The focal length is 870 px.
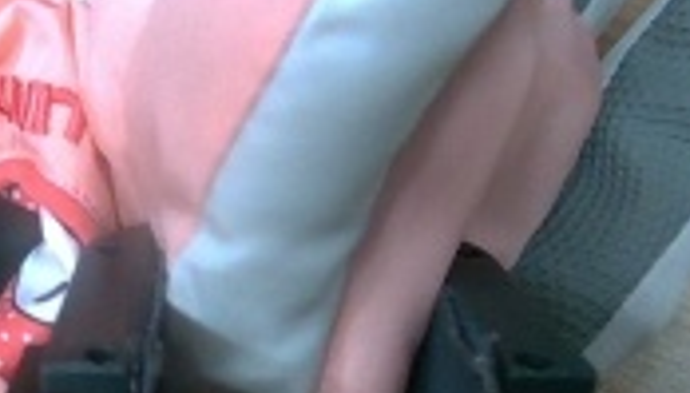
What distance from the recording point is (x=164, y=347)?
0.081 m

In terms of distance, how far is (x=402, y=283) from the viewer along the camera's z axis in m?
0.086

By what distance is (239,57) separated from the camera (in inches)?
2.93

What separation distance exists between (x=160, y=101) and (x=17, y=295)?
28 millimetres

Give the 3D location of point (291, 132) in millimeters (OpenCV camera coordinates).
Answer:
(-5, -5, 73)

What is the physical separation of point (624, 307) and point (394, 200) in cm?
5.4

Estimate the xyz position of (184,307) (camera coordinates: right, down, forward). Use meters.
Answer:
(-0.015, 0.011, 0.081)

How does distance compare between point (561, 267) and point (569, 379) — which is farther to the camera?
point (561, 267)

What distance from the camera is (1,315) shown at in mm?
88

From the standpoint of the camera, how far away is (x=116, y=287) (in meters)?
0.079

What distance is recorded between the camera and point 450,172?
8.5cm

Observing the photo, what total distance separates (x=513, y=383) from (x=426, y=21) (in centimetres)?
3.0

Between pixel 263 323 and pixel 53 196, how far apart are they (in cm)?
2.9

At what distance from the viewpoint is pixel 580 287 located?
0.406ft

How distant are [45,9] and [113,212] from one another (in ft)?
0.075

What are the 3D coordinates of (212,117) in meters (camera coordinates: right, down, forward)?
(-0.012, -0.007, 0.077)

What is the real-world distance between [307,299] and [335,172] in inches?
0.50

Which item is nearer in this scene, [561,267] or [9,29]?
[9,29]

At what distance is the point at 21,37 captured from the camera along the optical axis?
0.293 ft

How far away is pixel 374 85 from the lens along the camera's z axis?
72mm
